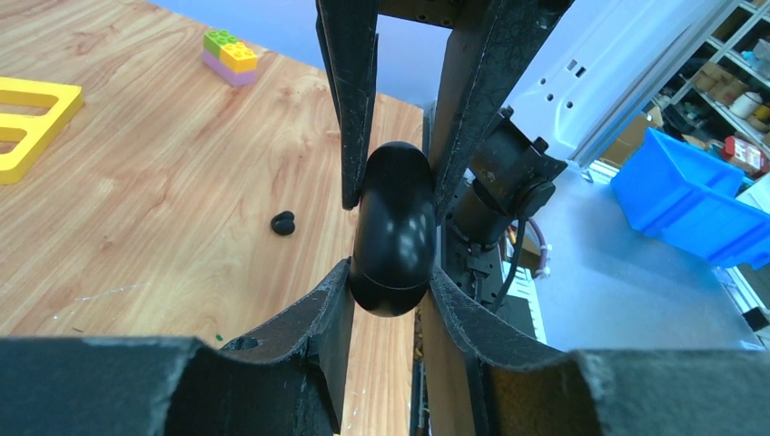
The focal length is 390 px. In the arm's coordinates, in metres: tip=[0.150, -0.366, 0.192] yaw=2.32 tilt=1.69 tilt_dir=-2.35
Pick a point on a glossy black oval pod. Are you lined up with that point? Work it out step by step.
Glossy black oval pod: at (392, 218)
Spot straight below the gripper: (388, 267)
Error right in the picture ≈ -0.011 m
Error up in the picture ≈ -0.013 m (as if seen from straight overhead; perspective puts the point's pixel above the landing spot)
Picture right, in the arm's axes = (cos(yaw), sin(yaw)) = (cos(2.32), sin(2.32)) = (-0.681, 0.732)
Picture up, in the arm's axes = (-sin(yaw), cos(yaw)) = (-0.732, -0.681)
Move = error right · picture right + error up · picture up = -0.011 · (-0.681, 0.732) + (-0.013) · (-0.732, -0.681) = (0.017, 0.001) m
Goal = tip + move = (0.150, -0.366) + (0.017, 0.001) = (0.167, -0.365) m
Length of the move = √(0.017² + 0.001²) = 0.017 m
Lined up (within 0.02 m)? 0.017 < 0.02, so yes
